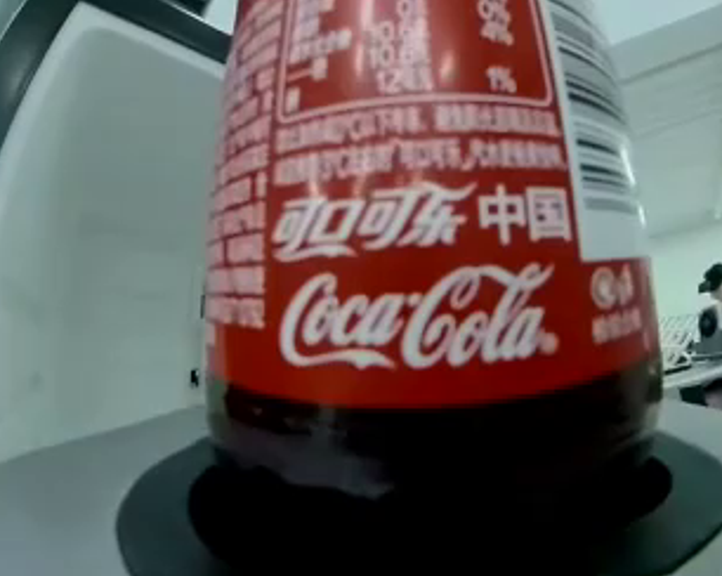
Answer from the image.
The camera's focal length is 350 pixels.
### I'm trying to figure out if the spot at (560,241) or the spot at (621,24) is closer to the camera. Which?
the spot at (560,241)

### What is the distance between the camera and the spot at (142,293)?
approx. 31.1 centimeters

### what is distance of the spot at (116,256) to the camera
approx. 29.7 centimeters

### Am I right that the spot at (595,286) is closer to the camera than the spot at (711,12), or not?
yes

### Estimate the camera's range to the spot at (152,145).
approx. 20.6 centimeters

